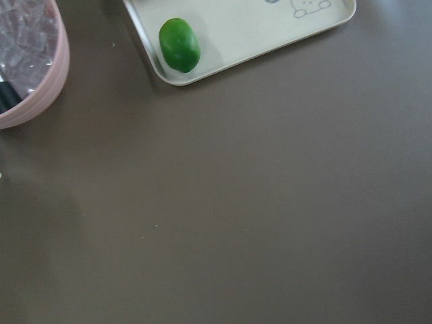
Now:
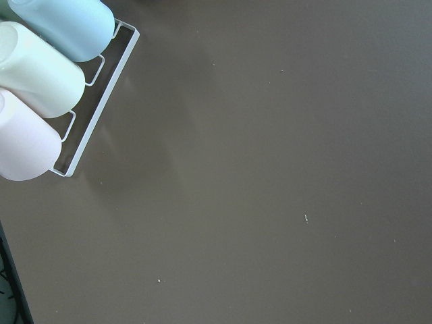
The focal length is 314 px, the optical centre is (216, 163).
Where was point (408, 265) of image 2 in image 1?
out of view
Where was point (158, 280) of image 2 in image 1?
out of view
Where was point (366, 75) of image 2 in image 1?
[239, 237]
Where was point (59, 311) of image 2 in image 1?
out of view
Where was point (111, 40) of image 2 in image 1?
out of view
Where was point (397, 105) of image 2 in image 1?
[267, 270]
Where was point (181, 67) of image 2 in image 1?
[46, 218]
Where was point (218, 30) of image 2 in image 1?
[90, 179]
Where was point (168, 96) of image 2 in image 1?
[28, 250]
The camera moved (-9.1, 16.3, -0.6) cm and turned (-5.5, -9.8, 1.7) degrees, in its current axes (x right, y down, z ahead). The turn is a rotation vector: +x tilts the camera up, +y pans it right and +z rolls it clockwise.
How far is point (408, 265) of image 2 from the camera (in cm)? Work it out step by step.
Same point in image 1: out of view, so can't triangulate
Estimated depth ≈ 37.1 cm
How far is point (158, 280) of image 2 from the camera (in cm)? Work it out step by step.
Same point in image 1: out of view, so can't triangulate
Estimated depth ≈ 40.9 cm
